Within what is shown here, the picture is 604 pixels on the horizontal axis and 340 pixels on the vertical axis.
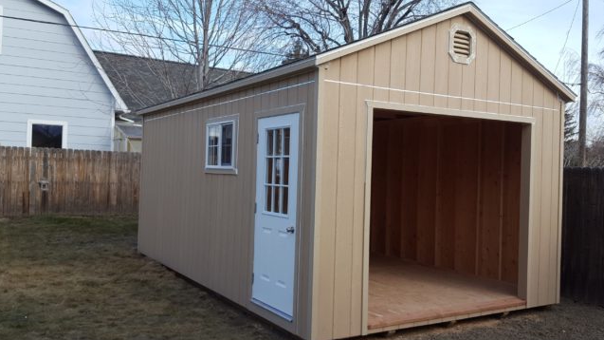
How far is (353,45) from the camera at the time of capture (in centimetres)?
542

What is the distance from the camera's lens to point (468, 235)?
8.35 meters

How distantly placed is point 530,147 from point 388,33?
2.31 meters

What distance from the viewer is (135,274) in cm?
851

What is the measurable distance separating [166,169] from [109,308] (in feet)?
9.74

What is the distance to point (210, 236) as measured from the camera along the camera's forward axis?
24.3ft

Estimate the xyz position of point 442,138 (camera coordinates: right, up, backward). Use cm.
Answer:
(209, 47, -885)

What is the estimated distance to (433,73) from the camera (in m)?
6.07

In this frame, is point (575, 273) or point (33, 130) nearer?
point (575, 273)

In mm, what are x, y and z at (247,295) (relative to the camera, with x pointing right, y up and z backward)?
(-579, -1346, -6349)

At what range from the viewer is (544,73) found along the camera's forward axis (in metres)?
6.77

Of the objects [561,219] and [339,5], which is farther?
[339,5]

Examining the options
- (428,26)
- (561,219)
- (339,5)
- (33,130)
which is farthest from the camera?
(339,5)

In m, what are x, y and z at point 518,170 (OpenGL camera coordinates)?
(2.80, -0.01, -7.69)

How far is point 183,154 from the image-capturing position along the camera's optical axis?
27.8ft

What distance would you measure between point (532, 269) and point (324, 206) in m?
2.88

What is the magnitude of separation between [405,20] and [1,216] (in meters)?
12.6

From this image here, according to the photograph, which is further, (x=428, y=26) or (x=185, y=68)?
(x=185, y=68)

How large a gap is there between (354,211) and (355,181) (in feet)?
0.89

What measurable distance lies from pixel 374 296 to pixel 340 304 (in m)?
1.45

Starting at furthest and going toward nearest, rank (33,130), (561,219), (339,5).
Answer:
(339,5) → (33,130) → (561,219)

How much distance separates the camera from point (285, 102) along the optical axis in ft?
18.9

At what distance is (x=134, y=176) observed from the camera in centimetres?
1492
